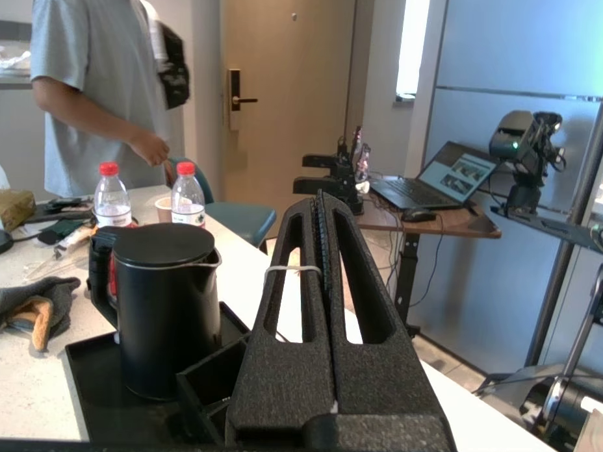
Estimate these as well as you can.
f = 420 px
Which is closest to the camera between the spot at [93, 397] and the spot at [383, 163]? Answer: The spot at [93, 397] is nearer the lens.
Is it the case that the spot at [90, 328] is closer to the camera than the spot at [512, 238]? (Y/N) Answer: Y.
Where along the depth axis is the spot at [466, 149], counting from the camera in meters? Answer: Somewhere near 1.47 meters.
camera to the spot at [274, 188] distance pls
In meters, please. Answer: It's 2.83 meters away.
